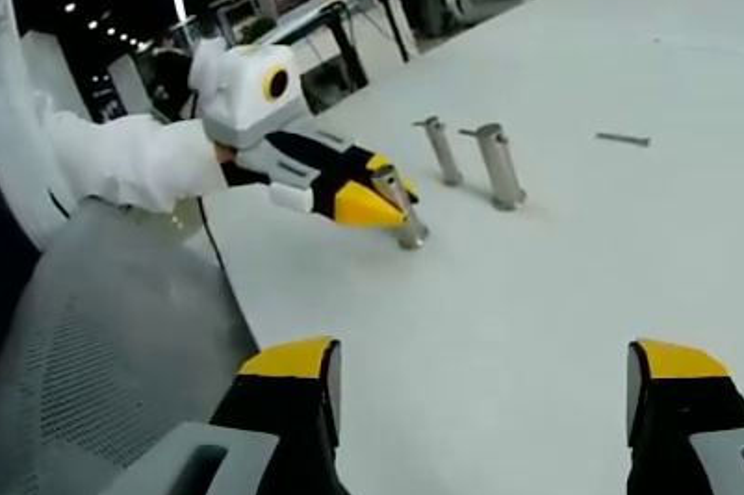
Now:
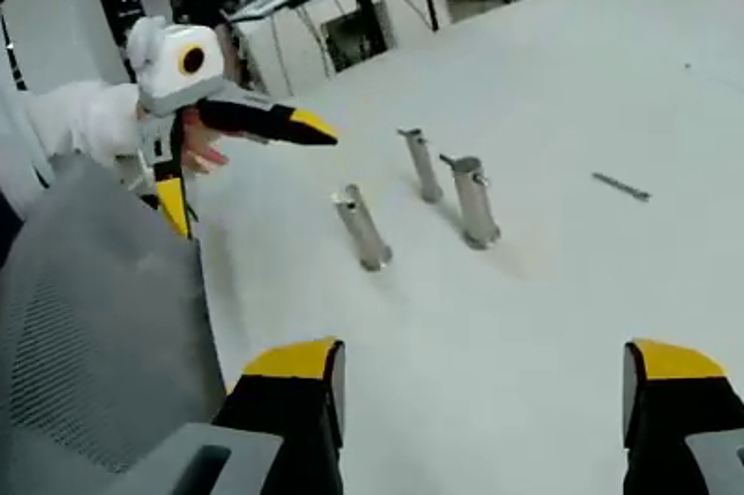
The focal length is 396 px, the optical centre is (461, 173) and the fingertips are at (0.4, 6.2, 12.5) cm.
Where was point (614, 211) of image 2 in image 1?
[621, 161]
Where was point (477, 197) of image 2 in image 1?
[502, 159]
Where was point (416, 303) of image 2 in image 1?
[451, 272]
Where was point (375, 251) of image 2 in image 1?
[411, 230]
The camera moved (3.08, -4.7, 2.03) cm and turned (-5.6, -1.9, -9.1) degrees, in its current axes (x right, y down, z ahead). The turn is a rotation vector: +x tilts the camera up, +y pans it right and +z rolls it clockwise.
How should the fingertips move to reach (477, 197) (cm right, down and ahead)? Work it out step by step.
In image 1: (502, 159)
Lens distortion: small
With the camera's turn undone = (502, 159) rotated by (5.6, 1.9, 9.1) degrees = (520, 128)
Disparity in y = 128 - 197 = -69 px
Pixels from centre = 128 - 173 = -45 px
Depth = (focal length × move down - pixels from centre × move ahead) / disparity = (396 × (-4.7) - (-45) × 2.03) / (-69) = (-1861.2 - (-91.35)) / (-69) = -1769.85 / (-69) = 25.6 cm
Right of the camera = (x - centre x) × depth / focal length = (477 - 461) × 25.6 / 396 = 1.0 cm
Down from the camera = (y - centre y) × depth / focal length = (197 - 173) × 25.6 / 396 = 1.6 cm
Offset = (right, down, depth) - fingertips = (1.0, 1.6, 25.6) - (0.4, 6.2, 12.5) = (0.6, -4.6, 13.1) cm
Between the fingers? no
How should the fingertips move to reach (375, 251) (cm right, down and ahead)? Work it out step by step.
In image 1: (411, 230)
Lens distortion: small
With the camera's turn undone = (411, 230) rotated by (5.6, 1.9, 9.1) degrees = (419, 183)
Disparity in y = 183 - 251 = -68 px
Pixels from centre = 183 - 173 = 10 px
Depth = (focal length × move down - pixels from centre × move ahead) / disparity = (396 × (-4.7) - 10 × 2.03) / (-68) = (-1861.2 - 20.3) / (-68) = -1881.5 / (-68) = 27.7 cm
Right of the camera ≈ -6.2 cm
Down from the camera ≈ 5.6 cm
Offset = (right, down, depth) - fingertips = (-6.2, 5.6, 27.7) - (0.4, 6.2, 12.5) = (-6.6, -0.6, 15.2) cm
Between the fingers? no
